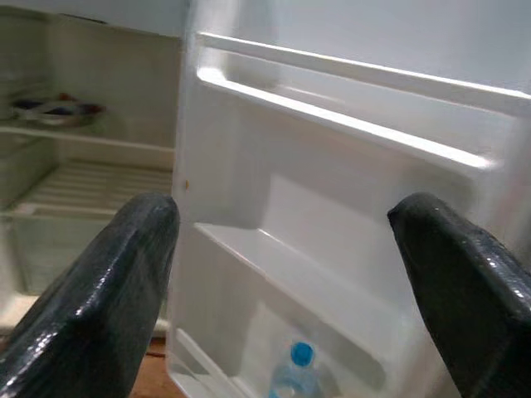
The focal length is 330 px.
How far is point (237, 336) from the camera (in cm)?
60.0
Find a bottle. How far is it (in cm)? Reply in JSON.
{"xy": [294, 381], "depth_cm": 46.7}
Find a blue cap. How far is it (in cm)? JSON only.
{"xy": [301, 350], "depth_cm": 45.7}
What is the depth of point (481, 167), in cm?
24.6
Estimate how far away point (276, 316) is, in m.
0.518
